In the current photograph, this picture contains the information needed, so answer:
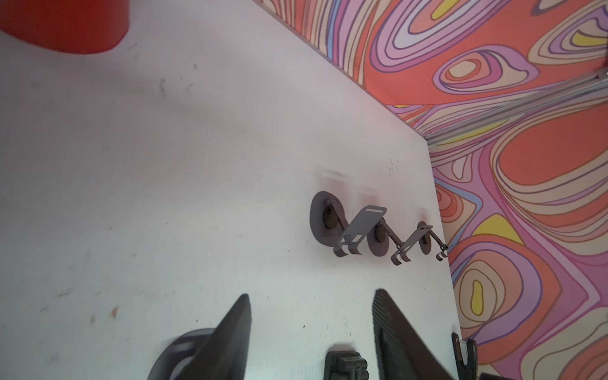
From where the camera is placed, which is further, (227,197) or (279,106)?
(279,106)

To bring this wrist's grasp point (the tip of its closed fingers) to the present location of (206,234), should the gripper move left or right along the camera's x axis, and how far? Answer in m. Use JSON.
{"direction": "left", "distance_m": 0.105}

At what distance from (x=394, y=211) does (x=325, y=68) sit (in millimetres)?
343

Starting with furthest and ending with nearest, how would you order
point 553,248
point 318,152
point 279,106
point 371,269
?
1. point 553,248
2. point 371,269
3. point 318,152
4. point 279,106

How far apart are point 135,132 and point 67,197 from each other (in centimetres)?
7.1

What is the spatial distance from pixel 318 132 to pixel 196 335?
0.32 meters

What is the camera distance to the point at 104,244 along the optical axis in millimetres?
173

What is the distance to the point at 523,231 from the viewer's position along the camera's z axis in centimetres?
60.2

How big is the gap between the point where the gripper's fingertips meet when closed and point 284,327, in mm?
201

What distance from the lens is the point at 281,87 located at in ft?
1.14

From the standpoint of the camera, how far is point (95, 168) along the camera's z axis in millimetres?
179

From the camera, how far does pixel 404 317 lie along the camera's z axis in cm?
7.9

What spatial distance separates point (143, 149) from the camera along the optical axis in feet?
0.67

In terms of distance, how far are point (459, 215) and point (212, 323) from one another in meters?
0.81

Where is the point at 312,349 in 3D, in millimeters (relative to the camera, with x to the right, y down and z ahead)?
(9, 200, 280)

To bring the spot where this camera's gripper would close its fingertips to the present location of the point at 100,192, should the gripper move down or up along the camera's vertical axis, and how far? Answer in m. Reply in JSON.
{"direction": "up", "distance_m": 0.046}

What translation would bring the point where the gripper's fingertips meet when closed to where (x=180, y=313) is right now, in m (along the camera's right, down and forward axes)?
(-0.116, 0.059, 0.101)

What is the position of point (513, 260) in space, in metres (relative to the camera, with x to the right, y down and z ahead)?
(0.597, 0.198, 0.608)

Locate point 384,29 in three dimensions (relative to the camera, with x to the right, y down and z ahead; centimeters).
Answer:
(16.7, -30.9, 44.7)

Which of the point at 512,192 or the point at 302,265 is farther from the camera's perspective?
the point at 512,192

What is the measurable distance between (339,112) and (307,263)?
294 mm

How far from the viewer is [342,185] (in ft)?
1.31

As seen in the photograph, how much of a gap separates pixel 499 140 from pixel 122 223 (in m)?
0.94

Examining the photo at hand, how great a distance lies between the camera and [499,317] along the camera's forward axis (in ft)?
2.00

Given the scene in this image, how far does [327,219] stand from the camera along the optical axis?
1.134 ft

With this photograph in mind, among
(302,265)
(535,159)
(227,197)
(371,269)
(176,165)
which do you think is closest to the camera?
(176,165)

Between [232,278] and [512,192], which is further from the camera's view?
[512,192]
